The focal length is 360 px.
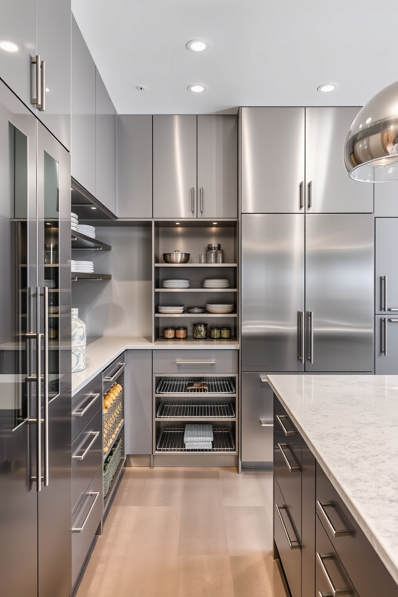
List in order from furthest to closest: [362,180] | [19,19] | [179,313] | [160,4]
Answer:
1. [179,313]
2. [160,4]
3. [362,180]
4. [19,19]

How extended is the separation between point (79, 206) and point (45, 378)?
1610mm

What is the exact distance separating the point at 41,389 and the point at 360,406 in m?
1.14

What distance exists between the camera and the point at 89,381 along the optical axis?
70.2 inches

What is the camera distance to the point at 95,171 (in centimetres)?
223

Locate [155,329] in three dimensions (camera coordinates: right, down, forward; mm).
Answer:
(-373, 266, 3143)

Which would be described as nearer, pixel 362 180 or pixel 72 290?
pixel 362 180

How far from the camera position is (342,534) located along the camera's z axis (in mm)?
888

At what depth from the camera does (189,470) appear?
9.25ft

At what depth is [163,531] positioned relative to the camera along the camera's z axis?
208cm

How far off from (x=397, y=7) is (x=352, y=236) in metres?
1.41

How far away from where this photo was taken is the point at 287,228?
9.04ft

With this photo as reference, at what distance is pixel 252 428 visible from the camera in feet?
9.13

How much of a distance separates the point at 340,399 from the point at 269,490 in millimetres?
1427

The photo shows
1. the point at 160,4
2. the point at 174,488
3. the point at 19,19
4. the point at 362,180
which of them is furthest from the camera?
the point at 174,488

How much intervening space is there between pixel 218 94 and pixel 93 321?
6.98 ft

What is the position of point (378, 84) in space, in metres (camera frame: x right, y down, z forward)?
(1.22, -1.45, 2.47)

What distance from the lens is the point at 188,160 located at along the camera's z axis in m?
2.89

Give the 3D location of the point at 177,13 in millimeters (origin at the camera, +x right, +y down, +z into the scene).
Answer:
(-107, -1396, 1776)

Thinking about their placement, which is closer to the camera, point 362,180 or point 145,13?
point 362,180

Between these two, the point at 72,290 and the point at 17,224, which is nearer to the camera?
the point at 17,224

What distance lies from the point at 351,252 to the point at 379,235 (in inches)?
10.7

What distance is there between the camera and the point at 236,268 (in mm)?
3143
